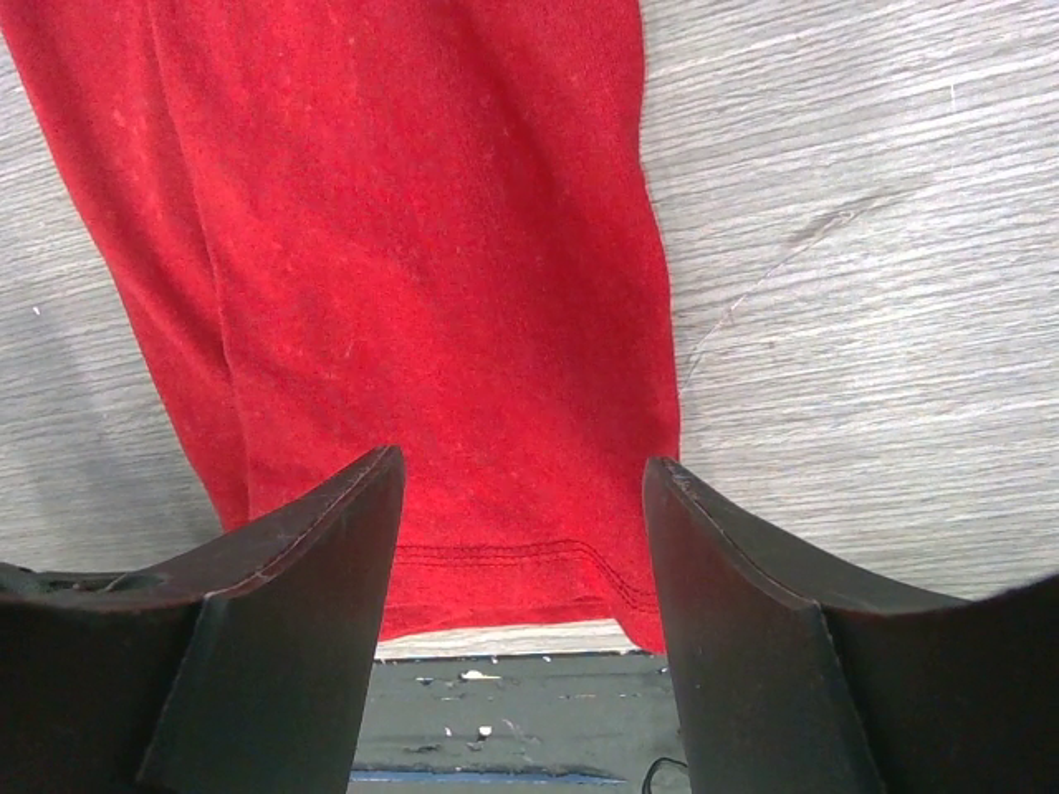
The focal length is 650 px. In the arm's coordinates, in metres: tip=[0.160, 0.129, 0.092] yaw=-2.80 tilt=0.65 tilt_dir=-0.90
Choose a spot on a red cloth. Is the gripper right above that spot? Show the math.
Red cloth: at (369, 219)
Going straight down, the gripper lands at: (574, 395)
Gap right in the picture: about -0.067 m
Gap up in the picture: about 0.057 m
Picture right, in the arm's axes = (cos(yaw), sin(yaw)) = (cos(-2.80), sin(-2.80)) = (-0.942, -0.335)
Picture up, in the arm's axes = (-sin(yaw), cos(yaw)) = (0.335, -0.942)
Move = gap right * picture right + gap up * picture up = -0.067 * (-0.942, -0.335) + 0.057 * (0.335, -0.942) = (0.082, -0.031) m
Target = tip + move = (0.160, 0.129) + (0.082, -0.031) = (0.242, 0.098) m
Distance to move = sqrt(0.082^2 + (-0.031)^2) = 0.088 m
Lined up (within 0.02 m)? 0.088 >= 0.02, so no
